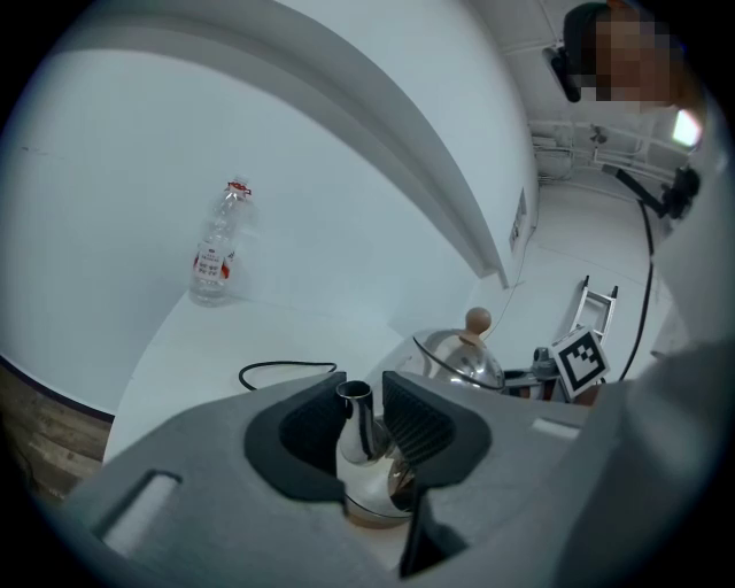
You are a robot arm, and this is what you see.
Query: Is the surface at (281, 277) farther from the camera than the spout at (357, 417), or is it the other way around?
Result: surface at (281, 277)
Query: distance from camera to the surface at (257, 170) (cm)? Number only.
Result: 33.3
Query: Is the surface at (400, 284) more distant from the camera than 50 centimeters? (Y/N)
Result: Y
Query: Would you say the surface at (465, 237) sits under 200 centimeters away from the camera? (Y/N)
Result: Y
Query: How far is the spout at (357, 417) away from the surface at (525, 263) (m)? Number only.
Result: 2.175
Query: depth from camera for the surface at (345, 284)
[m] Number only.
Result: 0.604
